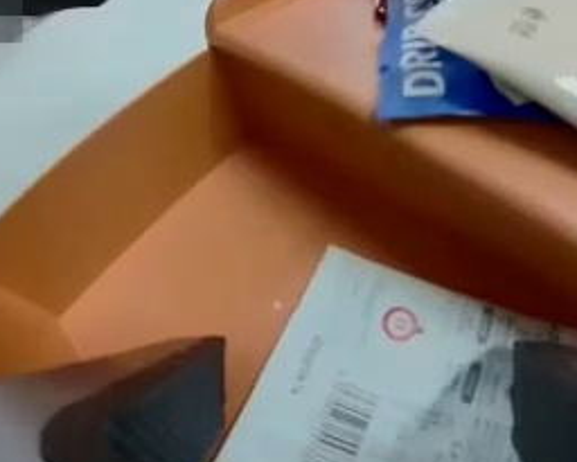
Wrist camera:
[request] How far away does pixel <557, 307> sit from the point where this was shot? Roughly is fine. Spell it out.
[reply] Eighty millimetres.
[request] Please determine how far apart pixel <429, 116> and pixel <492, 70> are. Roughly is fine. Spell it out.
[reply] Nineteen millimetres.
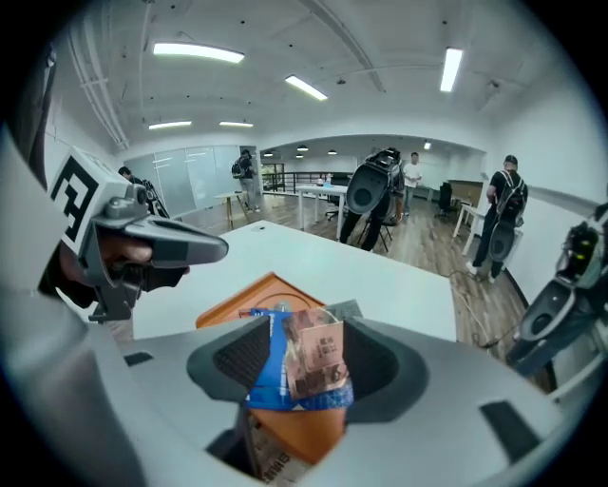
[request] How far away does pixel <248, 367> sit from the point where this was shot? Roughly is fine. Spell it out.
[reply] Seventy-six millimetres.
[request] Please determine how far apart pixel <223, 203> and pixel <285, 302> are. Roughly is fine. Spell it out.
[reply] Six thousand thirty-seven millimetres.
